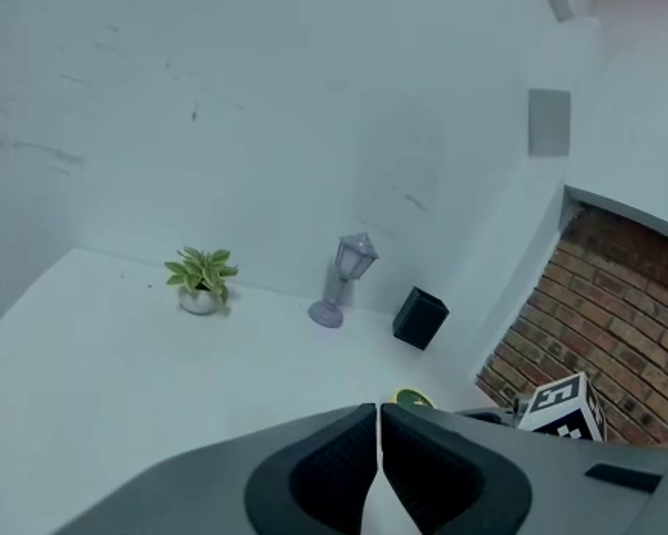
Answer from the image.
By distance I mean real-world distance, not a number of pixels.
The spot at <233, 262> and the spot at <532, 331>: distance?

~943 mm

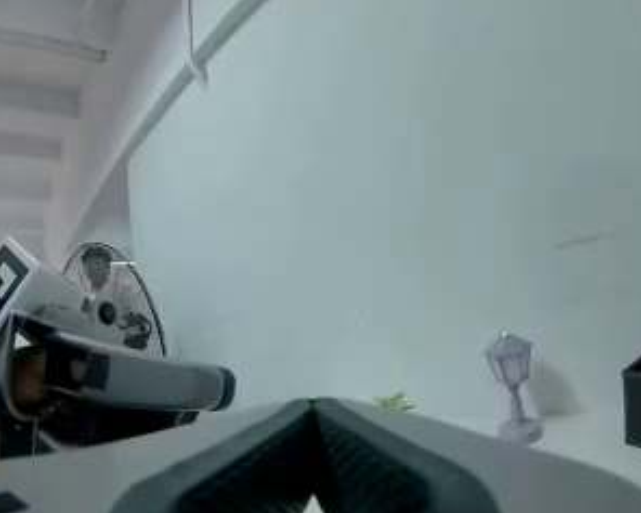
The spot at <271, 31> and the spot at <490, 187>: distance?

~883 mm

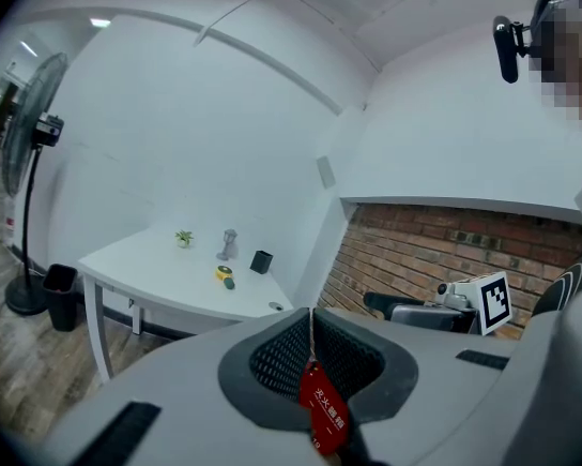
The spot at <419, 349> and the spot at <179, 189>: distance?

~1115 mm

